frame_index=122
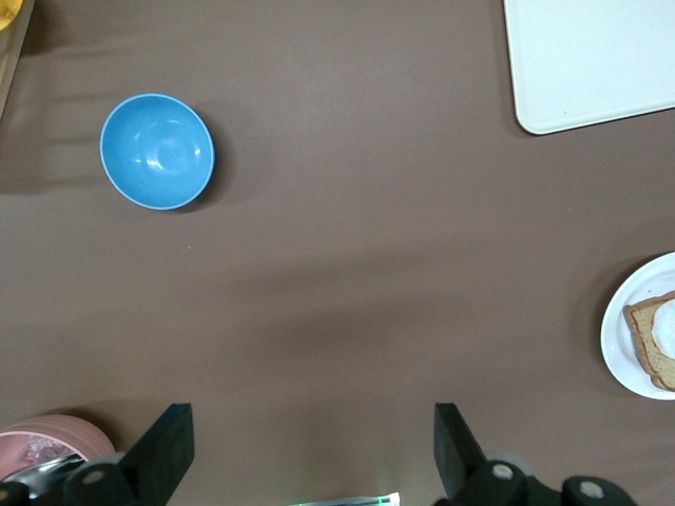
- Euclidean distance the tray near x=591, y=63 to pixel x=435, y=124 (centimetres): 21.1
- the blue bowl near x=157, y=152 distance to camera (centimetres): 52.5
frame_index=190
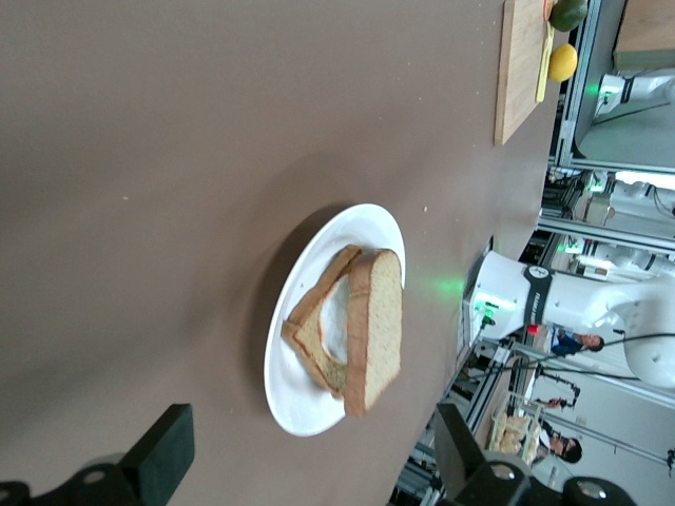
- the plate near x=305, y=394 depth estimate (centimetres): 38.8
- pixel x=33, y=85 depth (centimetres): 17.6
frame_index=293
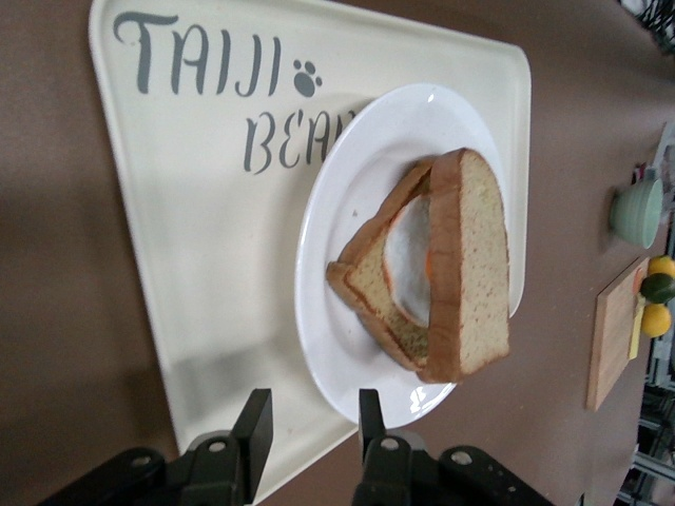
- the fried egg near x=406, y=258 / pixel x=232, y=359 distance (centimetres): 12.4
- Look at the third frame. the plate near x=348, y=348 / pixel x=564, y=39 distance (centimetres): 46.7
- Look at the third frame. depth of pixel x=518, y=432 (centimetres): 54.6
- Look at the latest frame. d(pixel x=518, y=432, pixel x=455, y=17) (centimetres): 50.4
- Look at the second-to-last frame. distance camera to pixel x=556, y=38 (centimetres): 93.4
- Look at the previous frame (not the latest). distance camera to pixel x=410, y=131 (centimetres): 48.4
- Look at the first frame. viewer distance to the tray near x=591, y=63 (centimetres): 51.8
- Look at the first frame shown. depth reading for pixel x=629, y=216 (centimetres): 56.0
